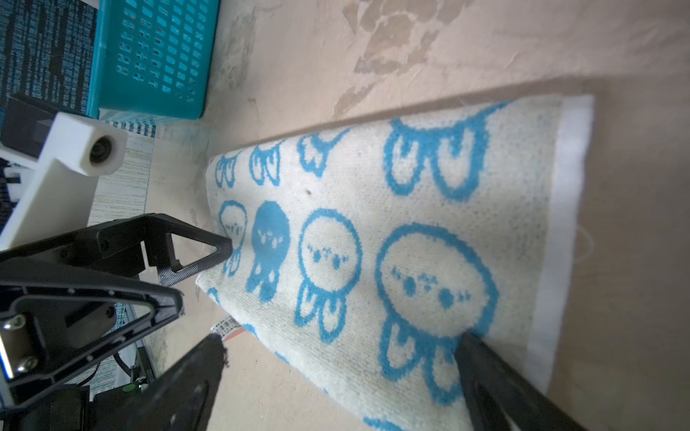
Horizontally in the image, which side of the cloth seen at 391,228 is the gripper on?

left

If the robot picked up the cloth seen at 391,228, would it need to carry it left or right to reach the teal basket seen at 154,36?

left

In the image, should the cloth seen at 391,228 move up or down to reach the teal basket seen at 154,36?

up

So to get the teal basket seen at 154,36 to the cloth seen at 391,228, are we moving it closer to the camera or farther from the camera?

closer

